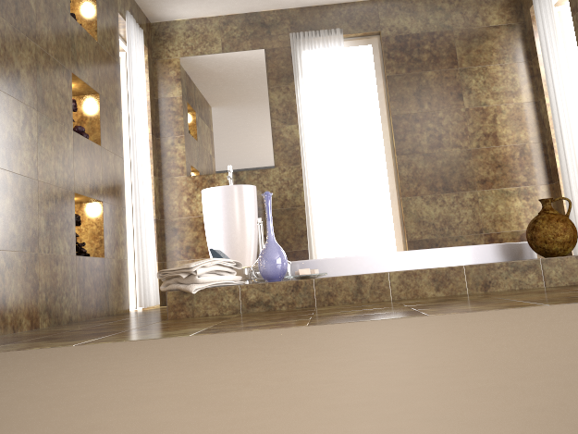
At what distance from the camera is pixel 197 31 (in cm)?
707

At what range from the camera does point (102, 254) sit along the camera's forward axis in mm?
5158

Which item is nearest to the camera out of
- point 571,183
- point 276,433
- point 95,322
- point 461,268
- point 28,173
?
point 276,433

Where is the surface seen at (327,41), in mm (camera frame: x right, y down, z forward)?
(347, -1552, 6966)

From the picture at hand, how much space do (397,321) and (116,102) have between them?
13.0 feet

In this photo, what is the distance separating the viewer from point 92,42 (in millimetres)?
5139

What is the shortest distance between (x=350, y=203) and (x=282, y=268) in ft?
10.5

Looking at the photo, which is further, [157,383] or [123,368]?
[123,368]

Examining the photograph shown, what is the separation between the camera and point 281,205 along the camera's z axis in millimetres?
6921

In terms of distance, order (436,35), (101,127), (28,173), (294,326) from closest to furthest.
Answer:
(294,326)
(28,173)
(101,127)
(436,35)

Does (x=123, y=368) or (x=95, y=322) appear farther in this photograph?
(x=95, y=322)

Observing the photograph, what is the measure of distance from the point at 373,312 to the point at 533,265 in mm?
1185

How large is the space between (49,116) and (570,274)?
269 cm

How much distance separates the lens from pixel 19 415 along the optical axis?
1.02 metres

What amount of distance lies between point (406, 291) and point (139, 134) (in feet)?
10.2

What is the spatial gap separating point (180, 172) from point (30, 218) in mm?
3129

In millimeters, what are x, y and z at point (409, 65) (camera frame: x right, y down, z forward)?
(1061, -1329, 6947)

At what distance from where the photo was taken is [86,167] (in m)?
4.86

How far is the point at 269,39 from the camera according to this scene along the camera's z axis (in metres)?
7.03

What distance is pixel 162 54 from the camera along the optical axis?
707cm

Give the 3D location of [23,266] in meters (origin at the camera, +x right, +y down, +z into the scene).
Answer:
(-1.23, 0.22, 3.78)

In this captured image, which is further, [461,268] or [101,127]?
[101,127]

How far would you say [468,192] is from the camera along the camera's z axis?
270 inches
